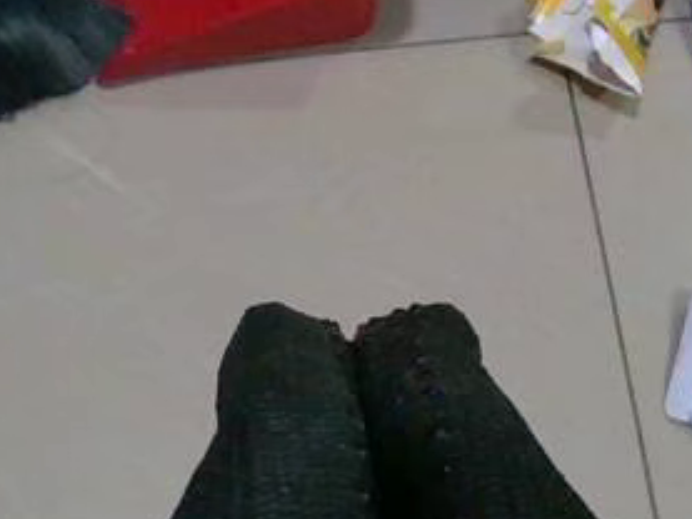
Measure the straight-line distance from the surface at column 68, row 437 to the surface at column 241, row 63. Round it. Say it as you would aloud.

thirteen inches

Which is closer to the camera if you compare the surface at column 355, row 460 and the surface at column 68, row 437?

the surface at column 355, row 460

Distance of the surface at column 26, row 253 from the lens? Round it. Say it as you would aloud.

twenty-nine inches

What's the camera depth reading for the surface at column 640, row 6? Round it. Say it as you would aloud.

thirty-one inches

